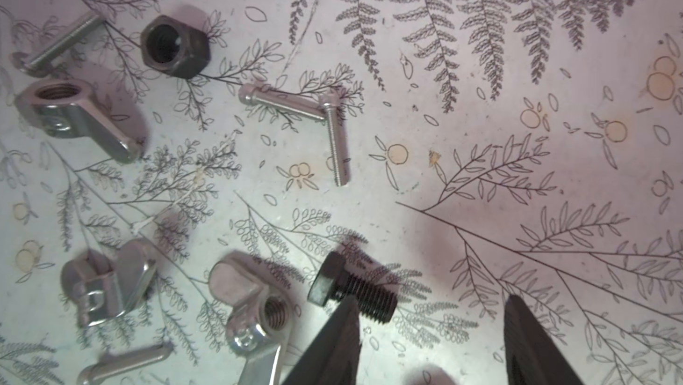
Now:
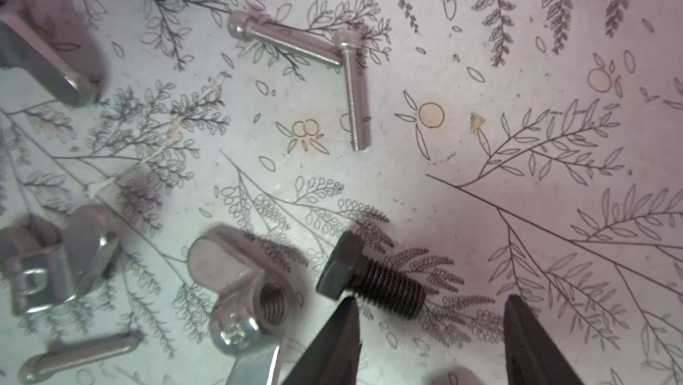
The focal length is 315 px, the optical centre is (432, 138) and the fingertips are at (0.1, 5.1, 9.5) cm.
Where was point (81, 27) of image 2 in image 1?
[131, 102]
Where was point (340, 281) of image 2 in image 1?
[324, 293]
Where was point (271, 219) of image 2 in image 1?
[274, 244]
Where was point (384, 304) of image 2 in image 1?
[366, 312]
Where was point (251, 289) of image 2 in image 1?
[258, 301]
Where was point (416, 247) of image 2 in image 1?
[391, 263]
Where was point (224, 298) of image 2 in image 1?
[236, 309]
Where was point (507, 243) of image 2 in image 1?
[465, 256]
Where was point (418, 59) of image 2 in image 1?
[385, 111]
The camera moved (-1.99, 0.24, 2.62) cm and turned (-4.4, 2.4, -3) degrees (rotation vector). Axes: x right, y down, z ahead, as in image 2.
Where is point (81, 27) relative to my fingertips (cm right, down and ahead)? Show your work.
Same point in image 1: (131, 102)
Lens distortion: small, but non-square pixels can throw off triangulation
Depth ≈ 10.7 cm
Right of the camera ≈ -12.0 cm
Down from the camera ≈ -3.5 cm
From the fingertips = (right, down, depth) - fingertips = (-12.0, -3.5, 10.7) - (0.1, 5.1, 9.5) = (-12.1, -8.6, 1.2) cm
Would closing now pinch that exact spot? no
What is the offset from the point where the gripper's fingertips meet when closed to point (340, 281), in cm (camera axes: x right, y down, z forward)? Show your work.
Same point in image 1: (324, 293)
Lens distortion: small
Without the rotation = (324, 293) rotated by (4.4, -2.4, 3) degrees = (306, 260)
Disparity in x = 306 - 340 = -34 px
Pixels from centre = 306 - 432 = -126 px
Depth = (focal length * move right - pixels from centre * move ahead) / disparity = (315 * (-1.99) - (-126) * 2.62) / (-34) = (-626.85 - (-330.12)) / (-34) = -296.73 / (-34) = 8.7 cm
Right of the camera ≈ -2.5 cm
Down from the camera ≈ 3.7 cm
From the fingertips = (right, down, depth) - fingertips = (-2.5, 3.7, 8.7) - (0.1, 5.1, 9.5) = (-2.6, -1.4, -0.8) cm
Would closing now pinch that exact spot? maybe
